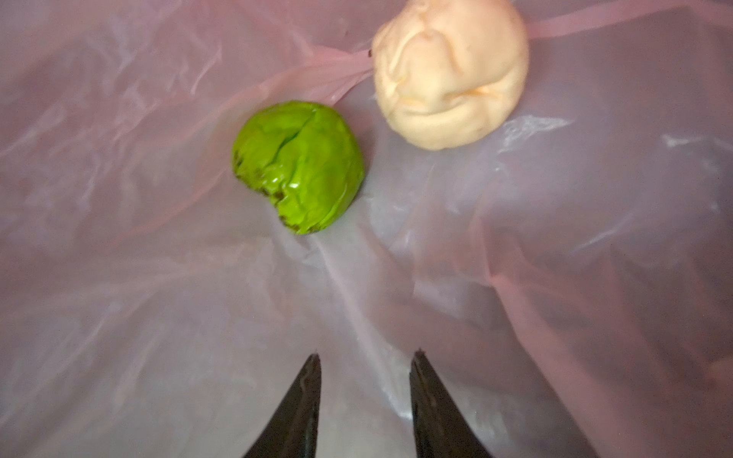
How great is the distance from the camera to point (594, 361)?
9.9 centimetres

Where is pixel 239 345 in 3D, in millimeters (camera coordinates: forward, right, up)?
(184, -88, -82)

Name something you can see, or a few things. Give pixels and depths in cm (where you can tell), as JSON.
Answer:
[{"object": "green ball", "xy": [298, 168], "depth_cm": 13.2}, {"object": "bag", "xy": [159, 277]}, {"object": "beige ball", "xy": [449, 73], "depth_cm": 10.2}]

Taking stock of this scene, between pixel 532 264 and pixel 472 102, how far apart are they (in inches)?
2.87

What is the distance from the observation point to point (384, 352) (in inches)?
5.37

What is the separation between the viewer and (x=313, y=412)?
0.271 feet

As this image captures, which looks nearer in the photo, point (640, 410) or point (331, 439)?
point (640, 410)

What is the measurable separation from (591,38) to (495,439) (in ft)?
0.590

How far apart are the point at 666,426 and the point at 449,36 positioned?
15.0 centimetres

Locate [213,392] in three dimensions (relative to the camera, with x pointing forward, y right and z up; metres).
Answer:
(0.184, -0.106, -0.114)

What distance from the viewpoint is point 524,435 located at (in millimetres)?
103

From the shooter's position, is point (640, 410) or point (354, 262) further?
point (354, 262)

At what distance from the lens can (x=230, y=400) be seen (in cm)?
17.5

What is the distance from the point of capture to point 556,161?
0.121m

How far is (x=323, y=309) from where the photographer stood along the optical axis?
0.524ft

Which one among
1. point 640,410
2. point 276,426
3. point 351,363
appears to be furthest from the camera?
point 351,363

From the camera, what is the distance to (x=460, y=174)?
0.140 m

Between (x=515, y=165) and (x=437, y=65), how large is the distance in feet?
0.204
